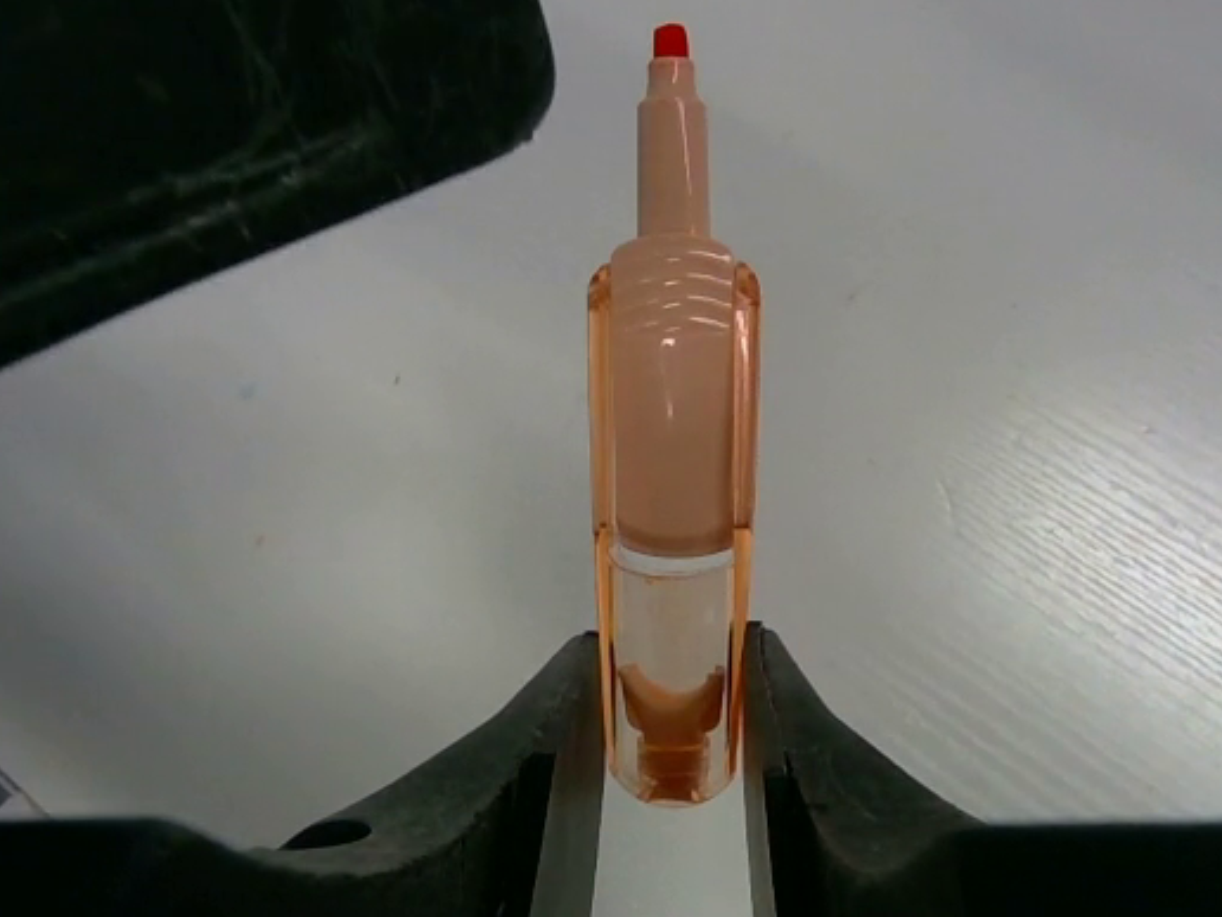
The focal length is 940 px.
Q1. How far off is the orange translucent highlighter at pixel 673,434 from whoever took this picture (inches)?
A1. Around 5.5 in

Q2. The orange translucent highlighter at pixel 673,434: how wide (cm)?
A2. Around 2.6 cm

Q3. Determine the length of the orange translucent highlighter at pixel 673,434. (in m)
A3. Around 0.118 m

